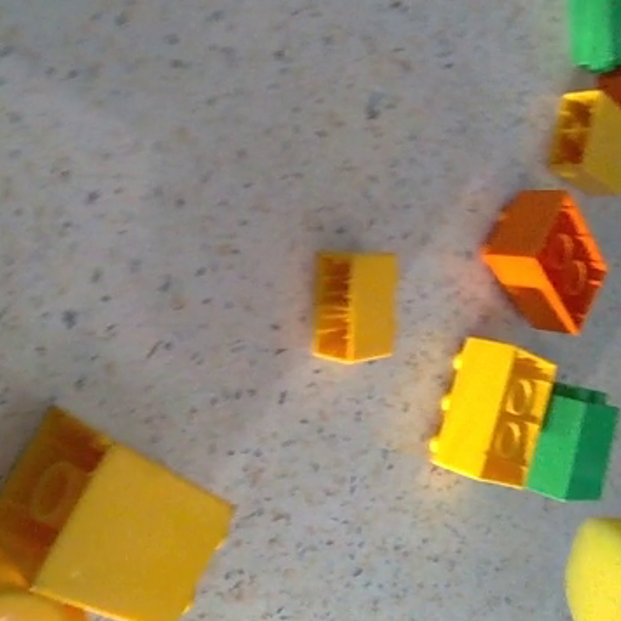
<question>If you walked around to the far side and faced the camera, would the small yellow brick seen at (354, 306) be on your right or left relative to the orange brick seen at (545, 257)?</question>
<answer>right</answer>
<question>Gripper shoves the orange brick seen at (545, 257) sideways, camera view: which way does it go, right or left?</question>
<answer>right</answer>
